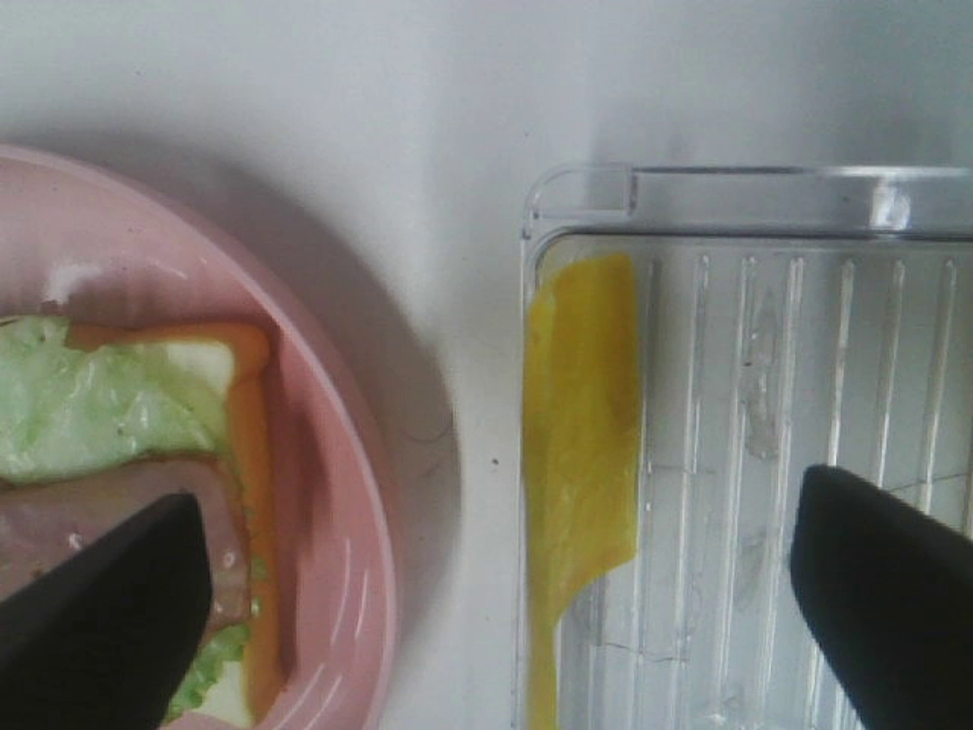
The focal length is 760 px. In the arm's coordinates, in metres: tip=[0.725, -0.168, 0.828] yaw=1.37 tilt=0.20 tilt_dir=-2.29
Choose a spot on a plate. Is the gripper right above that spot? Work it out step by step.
Plate: at (96, 250)
Where the gripper would land: (503, 478)
Error right in the image ≈ -0.118 m
Error up in the image ≈ 0.029 m
Image right, in the arm's axes = (cos(yaw), sin(yaw)) = (cos(1.37), sin(1.37)) = (0.199, 0.980)
Image up, in the arm's axes = (-sin(yaw), cos(yaw)) = (-0.980, 0.199)
Move = error right × image right + error up × image up = -0.118 × (0.199, 0.980) + 0.029 × (-0.980, 0.199) = (-0.052, -0.110) m
Target = tip + move = (0.725, -0.168) + (-0.052, -0.110) = (0.673, -0.278) m
Distance to move = √((-0.052)² + (-0.110)²) = 0.122 m
Lined up (within 0.02 m)? 0.122 ≥ 0.02, so no
